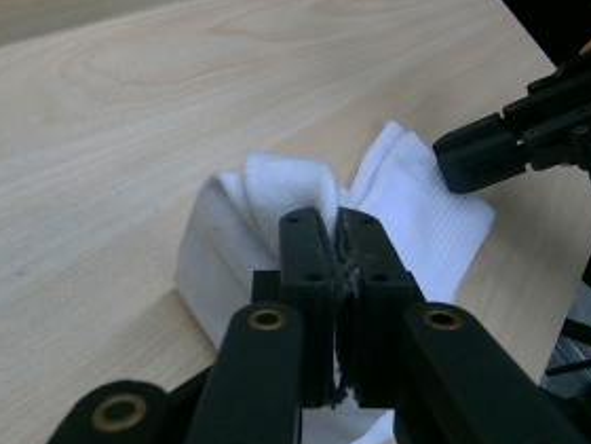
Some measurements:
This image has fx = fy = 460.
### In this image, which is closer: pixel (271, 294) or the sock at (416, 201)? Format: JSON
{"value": "pixel (271, 294)"}

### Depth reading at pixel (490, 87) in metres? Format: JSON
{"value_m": 0.377}

